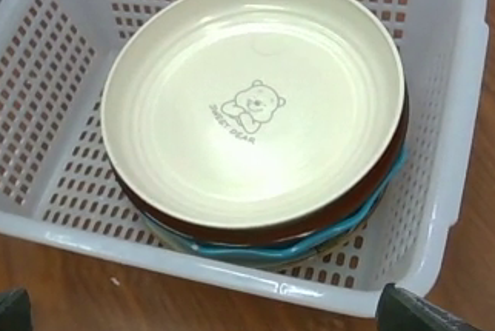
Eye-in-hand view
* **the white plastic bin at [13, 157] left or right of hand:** Left.
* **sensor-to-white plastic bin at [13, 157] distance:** 478 millimeters.
